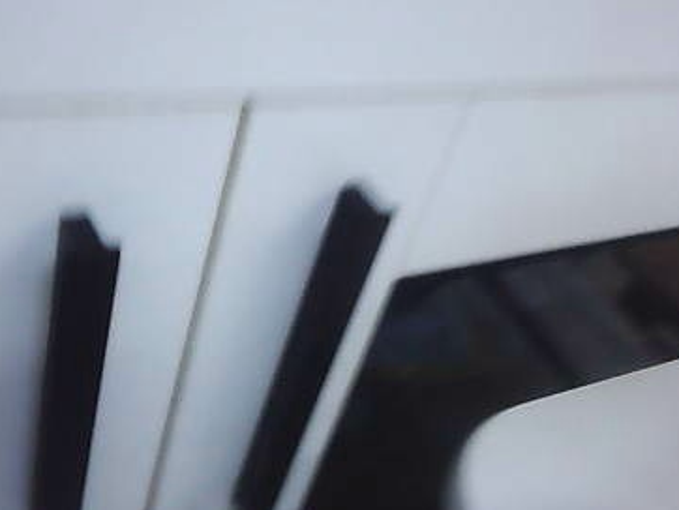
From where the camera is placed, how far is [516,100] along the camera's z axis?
0.241 metres

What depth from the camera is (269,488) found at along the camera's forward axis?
290 millimetres

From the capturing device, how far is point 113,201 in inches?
7.53

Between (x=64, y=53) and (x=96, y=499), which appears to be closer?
(x=64, y=53)

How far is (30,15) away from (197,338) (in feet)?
0.362

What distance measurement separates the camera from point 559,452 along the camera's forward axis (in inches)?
11.17

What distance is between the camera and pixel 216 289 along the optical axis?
0.753 feet

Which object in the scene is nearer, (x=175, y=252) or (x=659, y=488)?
(x=175, y=252)

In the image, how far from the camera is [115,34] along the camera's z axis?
165 millimetres

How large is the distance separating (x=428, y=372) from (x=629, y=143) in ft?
0.365

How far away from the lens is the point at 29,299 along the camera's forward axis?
0.648 feet

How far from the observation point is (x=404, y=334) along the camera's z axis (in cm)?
29.7

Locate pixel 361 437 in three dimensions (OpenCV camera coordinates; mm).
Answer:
(8, 72, 335)

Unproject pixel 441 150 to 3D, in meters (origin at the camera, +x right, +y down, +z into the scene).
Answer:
(0.029, -0.029, 0.239)

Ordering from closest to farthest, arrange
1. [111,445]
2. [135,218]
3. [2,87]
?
[2,87]
[135,218]
[111,445]

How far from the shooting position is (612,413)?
1.002ft

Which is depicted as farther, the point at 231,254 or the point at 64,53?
the point at 231,254

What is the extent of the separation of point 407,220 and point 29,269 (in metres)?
0.110

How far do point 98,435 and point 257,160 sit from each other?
9.7 centimetres

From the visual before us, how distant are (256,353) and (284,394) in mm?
16

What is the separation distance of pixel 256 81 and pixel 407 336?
0.136 m

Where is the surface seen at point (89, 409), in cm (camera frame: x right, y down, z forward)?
(-6.3, 3.9, 21.3)

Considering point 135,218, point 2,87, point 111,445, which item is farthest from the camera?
point 111,445
